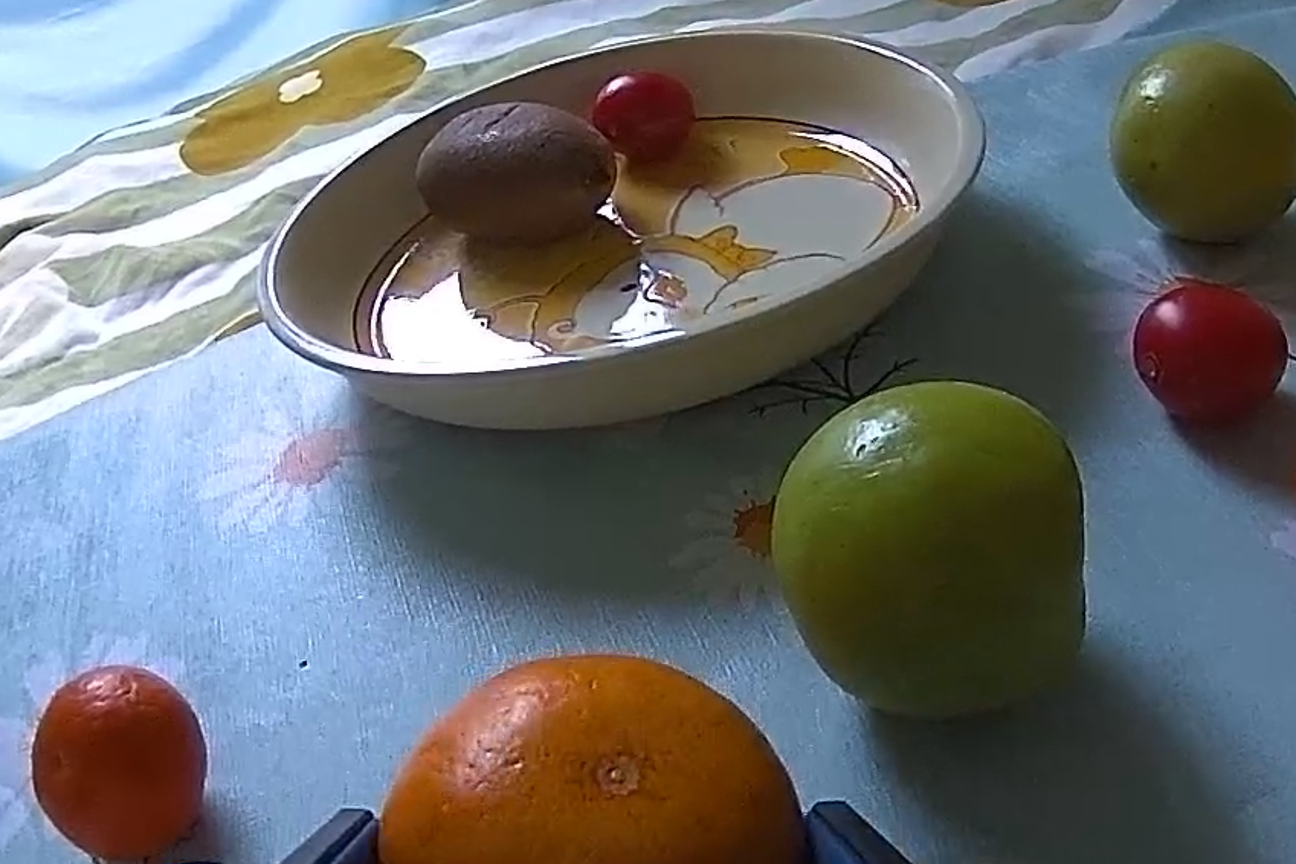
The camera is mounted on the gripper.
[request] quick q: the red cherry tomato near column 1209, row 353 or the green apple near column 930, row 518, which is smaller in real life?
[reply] The red cherry tomato.
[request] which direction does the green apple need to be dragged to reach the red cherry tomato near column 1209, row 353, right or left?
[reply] Right.
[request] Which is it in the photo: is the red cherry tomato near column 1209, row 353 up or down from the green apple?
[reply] Up.
